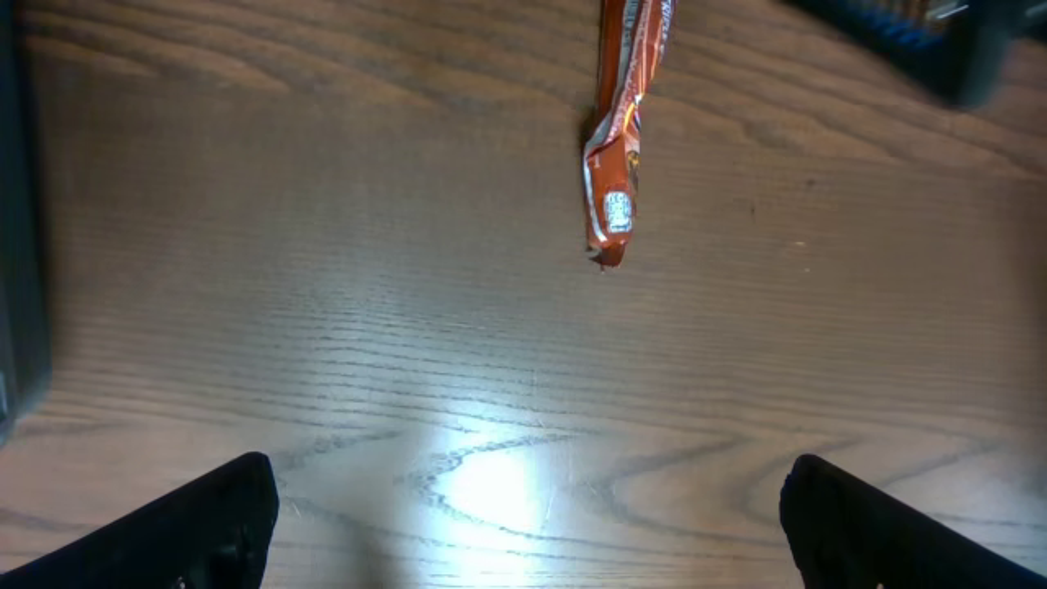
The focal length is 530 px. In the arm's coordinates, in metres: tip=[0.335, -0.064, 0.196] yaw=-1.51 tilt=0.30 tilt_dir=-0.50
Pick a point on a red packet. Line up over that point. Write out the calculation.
Red packet: at (601, 169)
Where the gripper would land: (465, 282)
Gap right in the image ≈ 0.063 m
Gap up in the image ≈ 0.060 m
Image right, in the arm's axes = (cos(yaw), sin(yaw)) = (cos(-1.51), sin(-1.51)) = (0.061, -0.998)
Image up, in the arm's axes = (-sin(yaw), cos(yaw)) = (0.998, 0.061)
Move = gap right * image right + gap up * image up = 0.063 * (0.061, -0.998) + 0.060 * (0.998, 0.061) = (0.064, -0.059) m
Target = tip + move = (0.335, -0.064) + (0.064, -0.059) = (0.399, -0.123) m
Distance to move = sqrt(0.064^2 + (-0.059)^2) = 0.087 m
Lined up before the move (within 0.02 m)? 0.087 >= 0.02, so no
